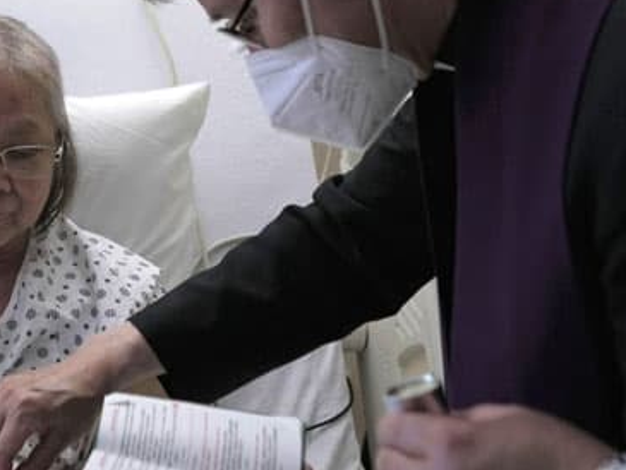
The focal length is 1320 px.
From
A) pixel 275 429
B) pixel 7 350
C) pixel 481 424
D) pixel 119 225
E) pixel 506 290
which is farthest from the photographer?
pixel 119 225

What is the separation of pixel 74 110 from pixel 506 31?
122 centimetres

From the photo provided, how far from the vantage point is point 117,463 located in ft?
3.80

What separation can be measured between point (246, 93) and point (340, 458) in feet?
2.43

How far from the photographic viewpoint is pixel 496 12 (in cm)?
112

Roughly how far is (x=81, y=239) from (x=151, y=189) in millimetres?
272

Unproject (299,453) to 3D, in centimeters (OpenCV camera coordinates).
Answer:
(-1, 21, 129)

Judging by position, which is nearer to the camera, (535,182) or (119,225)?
(535,182)

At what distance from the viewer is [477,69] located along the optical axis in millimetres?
1134

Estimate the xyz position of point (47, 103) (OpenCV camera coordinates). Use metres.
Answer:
(-0.37, -0.18, 1.84)

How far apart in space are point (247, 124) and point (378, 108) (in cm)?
114

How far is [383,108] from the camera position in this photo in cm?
131

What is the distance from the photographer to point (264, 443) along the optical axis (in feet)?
4.22

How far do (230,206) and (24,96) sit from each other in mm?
604

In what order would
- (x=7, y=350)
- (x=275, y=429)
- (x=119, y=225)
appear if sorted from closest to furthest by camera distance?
(x=275, y=429), (x=7, y=350), (x=119, y=225)

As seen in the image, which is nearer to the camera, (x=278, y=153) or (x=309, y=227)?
(x=309, y=227)

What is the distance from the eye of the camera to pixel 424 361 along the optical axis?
7.19 ft

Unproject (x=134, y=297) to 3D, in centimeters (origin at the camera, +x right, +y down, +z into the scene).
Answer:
(-26, 9, 190)

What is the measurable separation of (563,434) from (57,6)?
1.73m

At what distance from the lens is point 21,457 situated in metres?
1.49

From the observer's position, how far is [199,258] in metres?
2.25

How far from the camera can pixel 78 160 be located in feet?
6.76

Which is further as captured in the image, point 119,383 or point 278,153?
point 278,153
